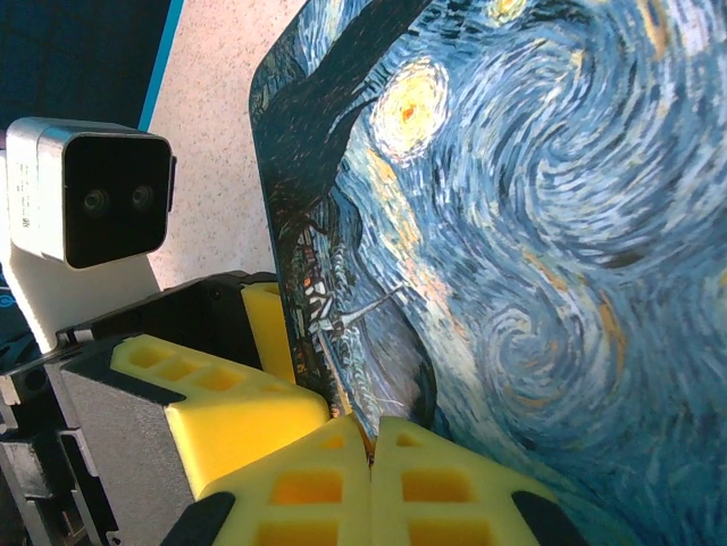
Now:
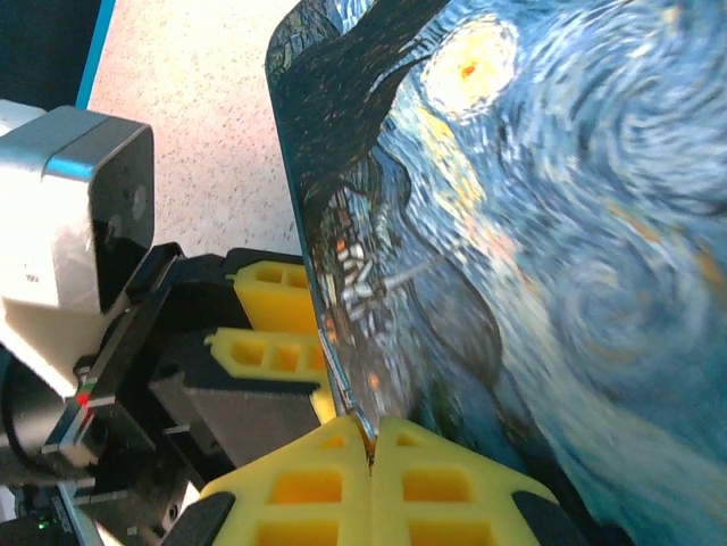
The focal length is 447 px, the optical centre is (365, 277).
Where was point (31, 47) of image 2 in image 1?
out of view
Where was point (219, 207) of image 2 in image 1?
hidden
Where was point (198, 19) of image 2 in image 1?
out of view
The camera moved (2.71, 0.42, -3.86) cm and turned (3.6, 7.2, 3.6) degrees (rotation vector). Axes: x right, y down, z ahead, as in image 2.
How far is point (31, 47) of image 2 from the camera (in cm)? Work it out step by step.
Same point in image 1: out of view, so can't triangulate
Depth ≈ 50.2 cm
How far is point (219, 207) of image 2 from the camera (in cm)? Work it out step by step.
Same point in image 1: hidden, so can't triangulate
Depth ≈ 29.8 cm
